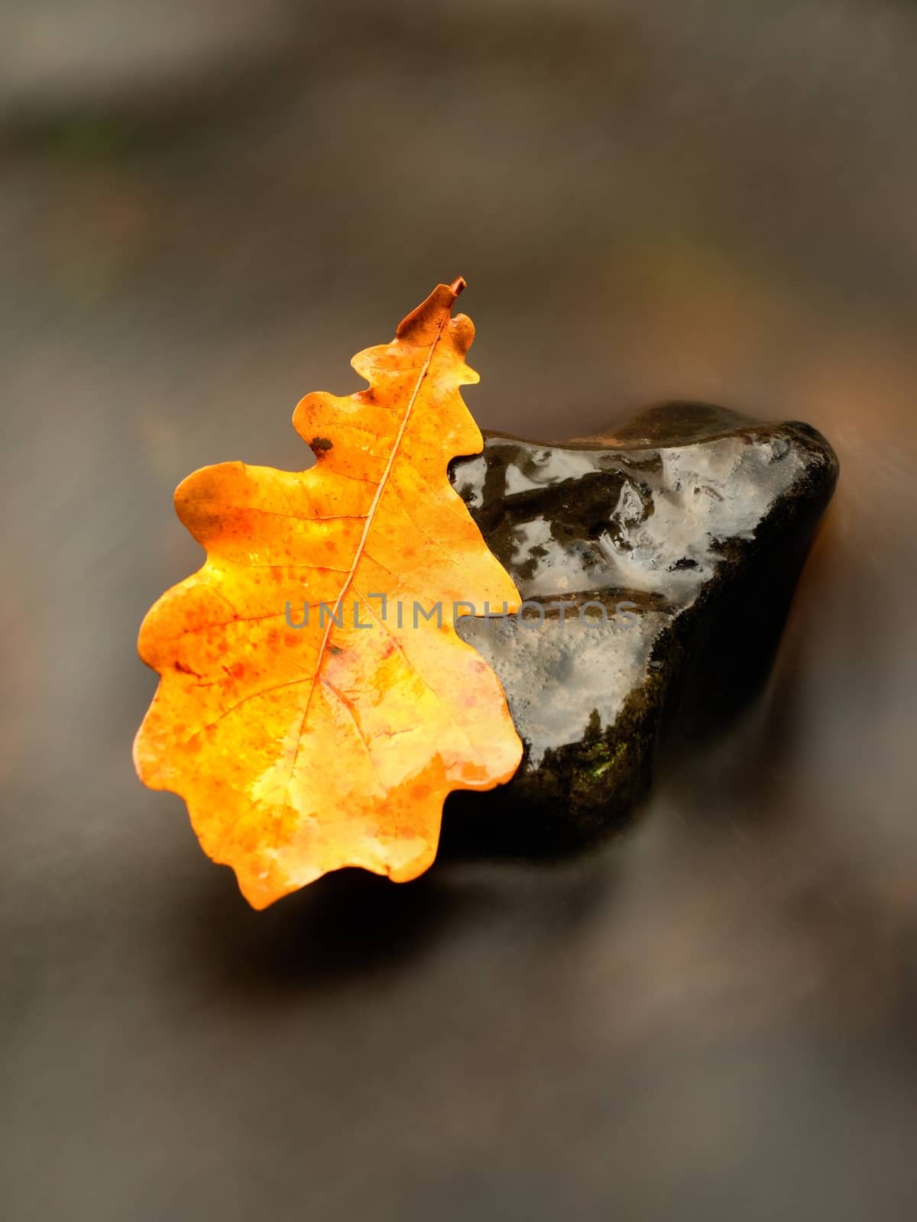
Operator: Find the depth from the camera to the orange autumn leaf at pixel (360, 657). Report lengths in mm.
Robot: 200 mm
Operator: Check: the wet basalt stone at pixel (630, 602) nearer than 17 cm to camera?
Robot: no
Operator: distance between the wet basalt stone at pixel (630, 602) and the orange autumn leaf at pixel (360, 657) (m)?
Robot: 0.048 m
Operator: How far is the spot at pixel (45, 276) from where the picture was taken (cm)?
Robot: 28.5 cm
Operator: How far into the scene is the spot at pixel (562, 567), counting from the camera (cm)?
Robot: 22.7 cm
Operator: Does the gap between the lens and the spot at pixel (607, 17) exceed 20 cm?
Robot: yes
